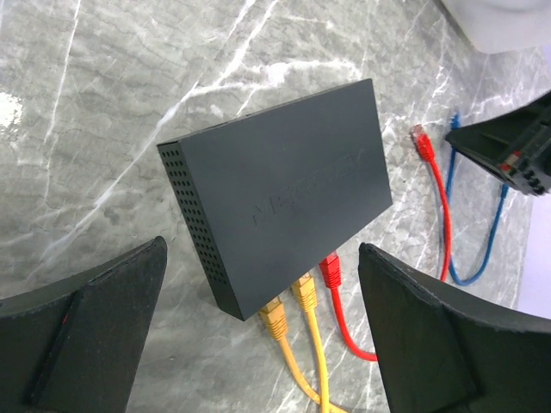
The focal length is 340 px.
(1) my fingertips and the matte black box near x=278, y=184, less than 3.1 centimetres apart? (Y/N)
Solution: N
